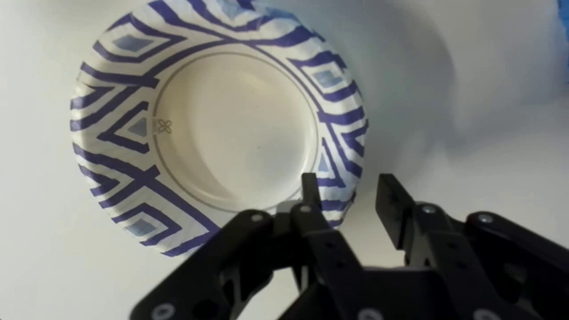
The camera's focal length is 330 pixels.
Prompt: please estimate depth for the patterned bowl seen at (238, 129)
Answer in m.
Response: 0.194m

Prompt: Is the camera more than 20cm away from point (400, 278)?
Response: nope

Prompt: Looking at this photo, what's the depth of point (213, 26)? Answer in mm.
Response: 144mm

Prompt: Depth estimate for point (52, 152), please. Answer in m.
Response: 0.217m

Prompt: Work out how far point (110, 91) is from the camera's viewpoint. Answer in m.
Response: 0.161m

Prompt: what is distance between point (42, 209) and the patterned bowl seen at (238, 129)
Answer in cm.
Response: 16.4cm

